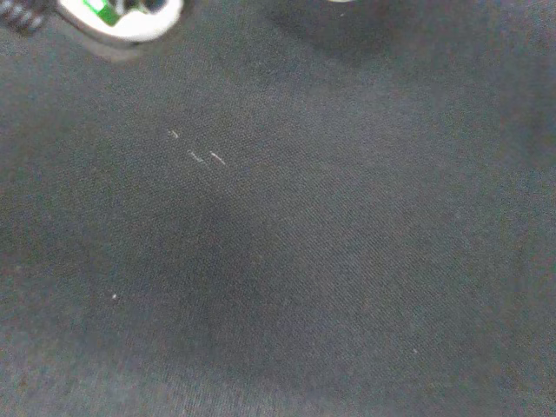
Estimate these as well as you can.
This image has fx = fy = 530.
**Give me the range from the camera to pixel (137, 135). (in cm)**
15.8cm.

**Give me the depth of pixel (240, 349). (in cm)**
14.7cm.

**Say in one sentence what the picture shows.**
The picture shows a mostly bare dark grey surface with a few light marks, and a partly visible white and green object at the top left.

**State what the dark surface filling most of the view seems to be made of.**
Woven fabric

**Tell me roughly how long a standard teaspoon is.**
A standard teaspoon is roughly 14 centimetres long.

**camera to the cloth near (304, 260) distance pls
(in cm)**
15.5cm.

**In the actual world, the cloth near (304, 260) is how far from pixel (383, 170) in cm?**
3.8cm.

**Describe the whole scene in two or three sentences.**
A dark grey, finely woven surface fills nearly the whole view, with a few small pale marks and specks on it. At the top left is part of a rounded white object with something green inside, next to a dark ridged shape in the corner. A small bit of another pale object shows at the top edge.

